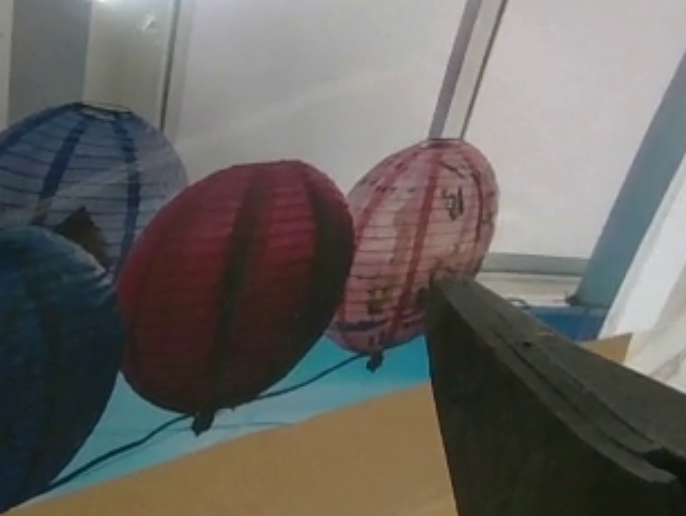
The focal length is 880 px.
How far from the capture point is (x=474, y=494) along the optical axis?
0.417ft

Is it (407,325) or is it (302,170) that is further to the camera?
(407,325)

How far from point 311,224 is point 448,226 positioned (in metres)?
0.042

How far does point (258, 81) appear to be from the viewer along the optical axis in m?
0.164

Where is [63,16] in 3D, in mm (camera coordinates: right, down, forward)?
(-45, -39, 135)

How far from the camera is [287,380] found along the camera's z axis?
209 millimetres

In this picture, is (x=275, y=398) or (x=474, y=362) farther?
(x=275, y=398)

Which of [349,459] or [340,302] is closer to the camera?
[340,302]

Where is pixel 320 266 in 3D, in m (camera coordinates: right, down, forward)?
(-0.005, 0.002, 0.197)

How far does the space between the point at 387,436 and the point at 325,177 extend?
91 mm

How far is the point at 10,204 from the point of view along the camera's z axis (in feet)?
0.472

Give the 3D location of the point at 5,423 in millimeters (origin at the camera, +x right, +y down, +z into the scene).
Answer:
(-65, 32, 164)

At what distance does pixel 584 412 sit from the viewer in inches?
3.66

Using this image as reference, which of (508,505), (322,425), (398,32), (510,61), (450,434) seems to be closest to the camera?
(508,505)

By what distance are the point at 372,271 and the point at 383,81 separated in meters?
0.048

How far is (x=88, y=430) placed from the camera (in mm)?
178

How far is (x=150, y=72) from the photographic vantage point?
14.9cm

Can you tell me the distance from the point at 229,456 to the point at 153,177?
0.265 feet

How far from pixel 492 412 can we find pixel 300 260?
8.2cm

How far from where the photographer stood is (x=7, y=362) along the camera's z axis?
0.517 feet

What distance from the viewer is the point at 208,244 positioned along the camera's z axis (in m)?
0.175

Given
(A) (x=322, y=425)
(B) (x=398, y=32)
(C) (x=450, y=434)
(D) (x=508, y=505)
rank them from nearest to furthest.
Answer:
(D) (x=508, y=505), (C) (x=450, y=434), (B) (x=398, y=32), (A) (x=322, y=425)
